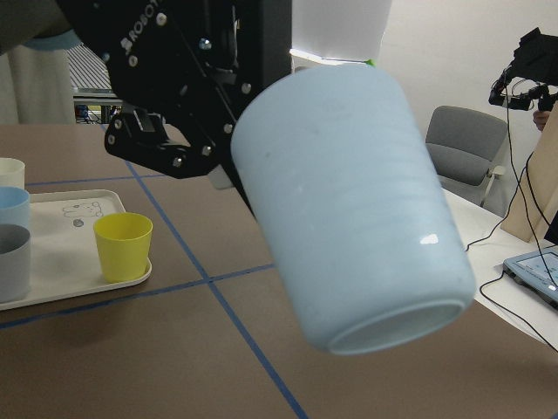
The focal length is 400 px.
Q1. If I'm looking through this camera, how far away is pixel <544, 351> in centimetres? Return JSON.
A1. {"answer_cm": 59.1}

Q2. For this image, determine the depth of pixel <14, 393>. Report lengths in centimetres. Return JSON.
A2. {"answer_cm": 40.5}

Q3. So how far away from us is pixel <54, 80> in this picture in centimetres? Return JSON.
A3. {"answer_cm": 155.3}

